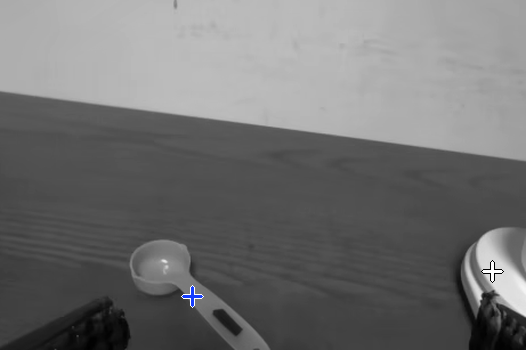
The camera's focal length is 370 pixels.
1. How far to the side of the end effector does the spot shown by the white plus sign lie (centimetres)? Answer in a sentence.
For the fingers to line up with the spot shown by the white plus sign, the hand should shift 16.3 centimeters right.
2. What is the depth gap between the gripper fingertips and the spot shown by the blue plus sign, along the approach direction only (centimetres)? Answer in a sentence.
Only counting the approach direction, the spot shown by the blue plus sign is forward of the fingertip plane by 14.7 centimeters.
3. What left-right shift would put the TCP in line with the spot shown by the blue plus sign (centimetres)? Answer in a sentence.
I need to move sideways to line up with the spot shown by the blue plus sign, and the move is 8.3 centimeters left.
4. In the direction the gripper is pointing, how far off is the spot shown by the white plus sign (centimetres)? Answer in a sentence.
Along the gripper's pointing direction, the spot shown by the white plus sign lies ahead of the fingertips by 18.4 centimeters.
